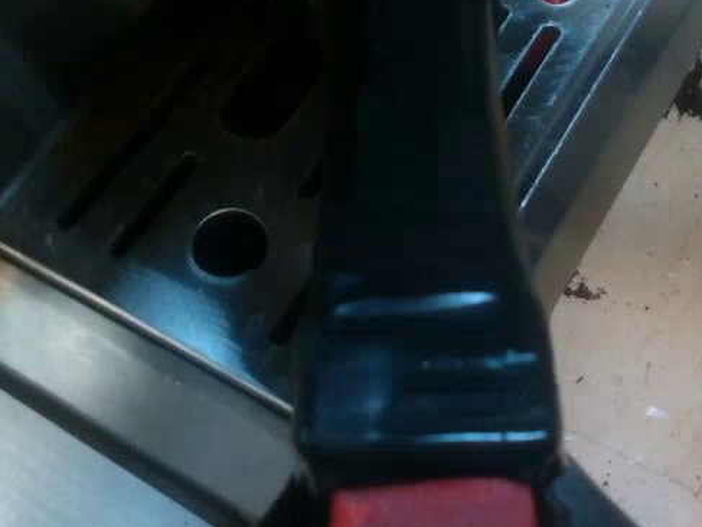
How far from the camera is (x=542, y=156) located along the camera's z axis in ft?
0.727

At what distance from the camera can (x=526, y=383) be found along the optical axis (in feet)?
0.282

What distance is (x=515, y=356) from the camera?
3.44 inches

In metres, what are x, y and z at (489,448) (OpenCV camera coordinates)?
(0.013, 0.018, 0.083)

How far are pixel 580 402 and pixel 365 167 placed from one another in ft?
0.558

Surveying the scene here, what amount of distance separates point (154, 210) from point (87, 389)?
4.7 cm

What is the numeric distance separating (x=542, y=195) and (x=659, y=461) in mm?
85

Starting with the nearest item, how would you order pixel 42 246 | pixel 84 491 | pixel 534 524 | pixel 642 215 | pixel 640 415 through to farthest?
pixel 534 524 < pixel 84 491 < pixel 42 246 < pixel 640 415 < pixel 642 215

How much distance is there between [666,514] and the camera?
23.3 cm

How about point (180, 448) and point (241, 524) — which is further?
point (180, 448)

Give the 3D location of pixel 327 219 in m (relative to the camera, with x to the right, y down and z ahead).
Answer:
(-0.003, -0.005, 0.098)

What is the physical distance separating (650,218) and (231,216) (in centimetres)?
13.5

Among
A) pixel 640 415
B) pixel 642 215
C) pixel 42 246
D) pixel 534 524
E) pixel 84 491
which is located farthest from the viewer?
pixel 642 215

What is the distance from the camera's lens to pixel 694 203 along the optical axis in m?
0.276

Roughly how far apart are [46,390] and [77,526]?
0.111 feet

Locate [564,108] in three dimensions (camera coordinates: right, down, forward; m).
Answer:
(0.055, -0.040, 0.227)

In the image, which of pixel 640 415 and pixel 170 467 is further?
pixel 640 415

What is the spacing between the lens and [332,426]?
8.3cm

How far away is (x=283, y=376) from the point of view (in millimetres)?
199

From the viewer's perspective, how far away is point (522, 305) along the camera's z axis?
0.296 feet

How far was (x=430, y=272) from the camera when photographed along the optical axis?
0.302 feet

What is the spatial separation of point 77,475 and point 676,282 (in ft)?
0.586

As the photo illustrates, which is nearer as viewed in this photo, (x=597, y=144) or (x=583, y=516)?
(x=583, y=516)
